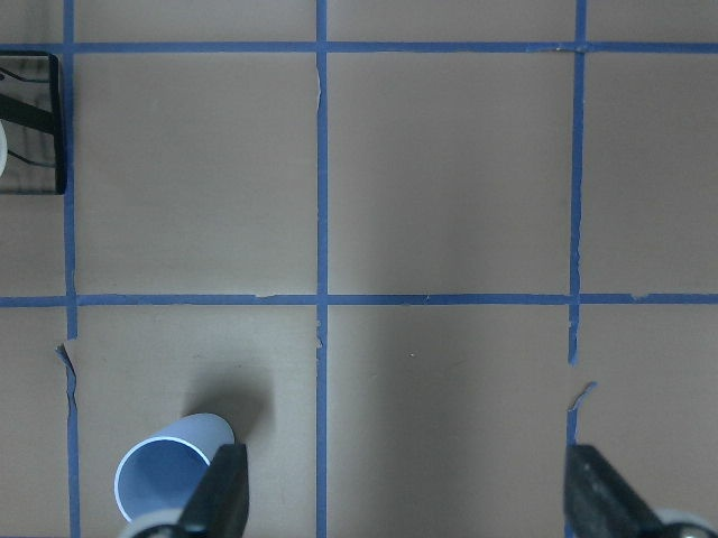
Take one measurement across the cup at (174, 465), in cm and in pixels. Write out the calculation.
True size: about 11.1 cm
Edges: (117, 502), (231, 430)
Size in pixels = sqrt((231 - 117)^2 + (502 - 430)^2) = 135 px
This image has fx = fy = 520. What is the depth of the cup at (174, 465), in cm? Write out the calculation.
Distance from the camera = focal length * true size / size in pixels = 520 * 11.1 / 135 = 42.8 cm
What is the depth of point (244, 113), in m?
0.493
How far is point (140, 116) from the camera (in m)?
0.493
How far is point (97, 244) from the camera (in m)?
0.497
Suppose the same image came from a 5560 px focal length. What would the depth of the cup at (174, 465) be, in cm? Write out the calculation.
Distance from the camera = focal length * true size / size in pixels = 5560 * 11.1 / 135 = 457.2 cm
